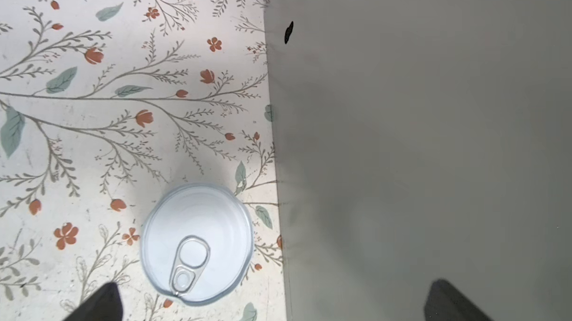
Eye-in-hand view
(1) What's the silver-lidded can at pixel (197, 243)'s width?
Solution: 7.3 centimeters
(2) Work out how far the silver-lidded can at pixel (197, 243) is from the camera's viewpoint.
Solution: 21.4 centimeters
